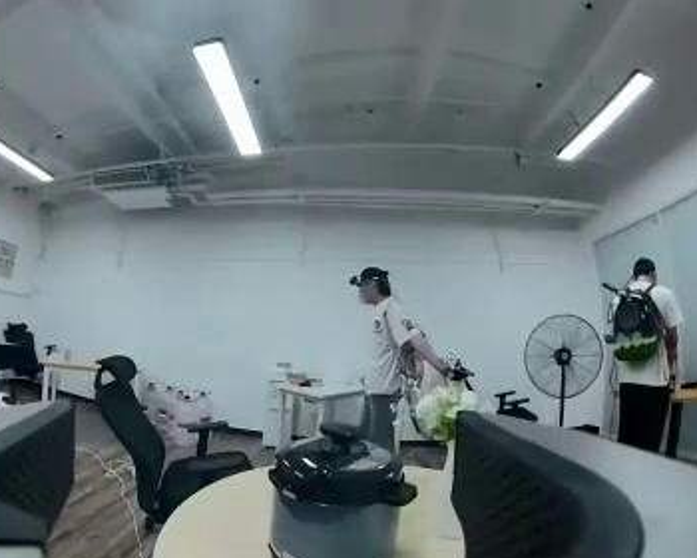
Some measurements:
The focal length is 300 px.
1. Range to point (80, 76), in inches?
72.4 inches.
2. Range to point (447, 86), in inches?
122.2 inches.
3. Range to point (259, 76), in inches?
103.7 inches.
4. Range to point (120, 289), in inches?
134.5 inches.
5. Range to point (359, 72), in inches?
110.7 inches.
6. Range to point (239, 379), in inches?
129.5 inches.
